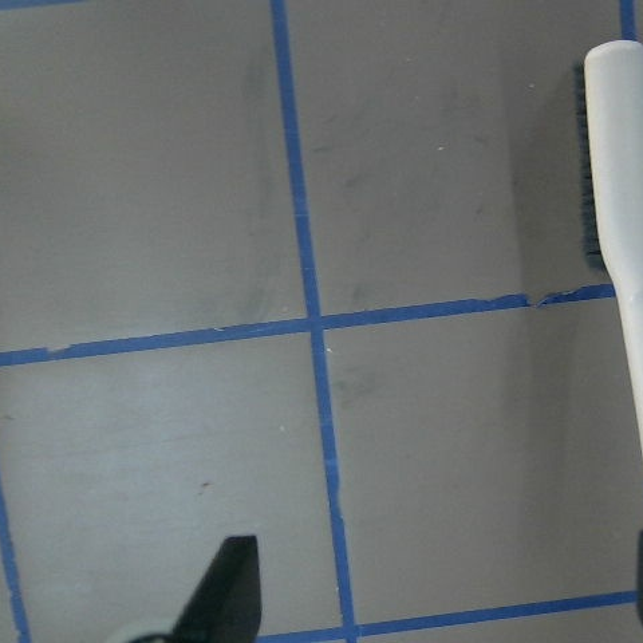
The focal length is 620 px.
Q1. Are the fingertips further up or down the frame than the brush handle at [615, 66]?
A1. Down.

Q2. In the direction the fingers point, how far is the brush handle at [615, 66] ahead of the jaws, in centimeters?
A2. 23.7 cm.

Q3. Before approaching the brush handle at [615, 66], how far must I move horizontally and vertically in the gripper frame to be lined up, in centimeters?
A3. Right by 11.7 cm; up by 19.0 cm.

